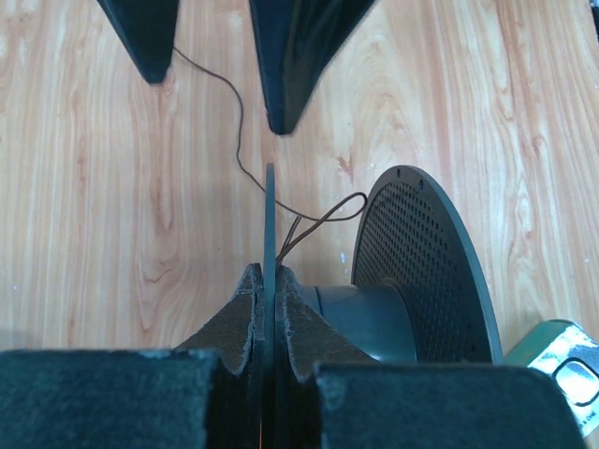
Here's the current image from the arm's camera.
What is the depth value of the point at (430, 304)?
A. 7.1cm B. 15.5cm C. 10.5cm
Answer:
B
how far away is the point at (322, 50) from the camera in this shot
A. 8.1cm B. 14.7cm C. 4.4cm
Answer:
B
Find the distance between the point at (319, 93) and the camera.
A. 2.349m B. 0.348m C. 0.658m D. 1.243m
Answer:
B
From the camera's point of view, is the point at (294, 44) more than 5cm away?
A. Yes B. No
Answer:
A
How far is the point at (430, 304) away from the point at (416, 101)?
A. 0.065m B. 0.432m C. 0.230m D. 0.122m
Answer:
C
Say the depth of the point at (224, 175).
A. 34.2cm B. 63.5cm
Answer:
A
